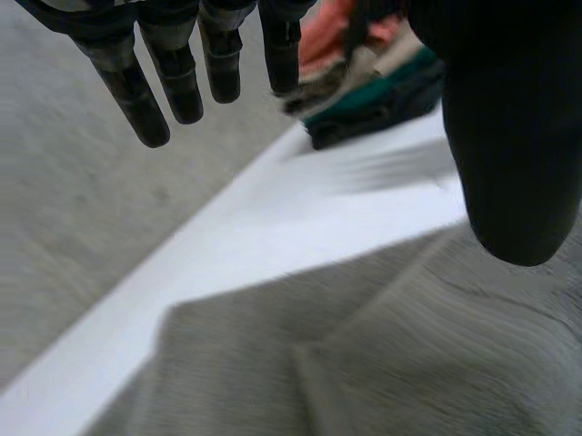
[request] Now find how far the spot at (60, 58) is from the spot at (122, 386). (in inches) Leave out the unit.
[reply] 20.9
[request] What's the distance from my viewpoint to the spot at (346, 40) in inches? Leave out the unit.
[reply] 18.5
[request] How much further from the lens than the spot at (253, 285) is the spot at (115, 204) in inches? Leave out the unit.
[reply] 10.2
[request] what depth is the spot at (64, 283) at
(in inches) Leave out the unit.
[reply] 22.3
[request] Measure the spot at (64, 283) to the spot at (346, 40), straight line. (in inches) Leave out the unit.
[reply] 22.1
